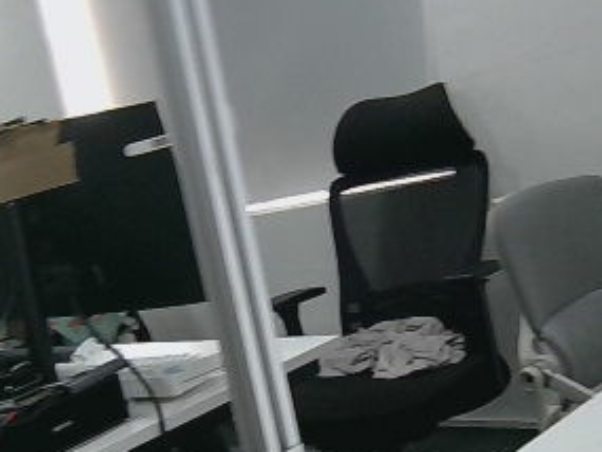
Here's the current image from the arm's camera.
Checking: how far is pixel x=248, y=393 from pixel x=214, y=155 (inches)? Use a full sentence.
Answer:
distance from pixel x=248, y=393 to pixel x=214, y=155 is roughly 7.7 inches
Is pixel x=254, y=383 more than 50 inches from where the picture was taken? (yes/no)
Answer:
No.
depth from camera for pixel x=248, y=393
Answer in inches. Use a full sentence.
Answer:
Pixel x=248, y=393 is at a depth of 31.7 inches.
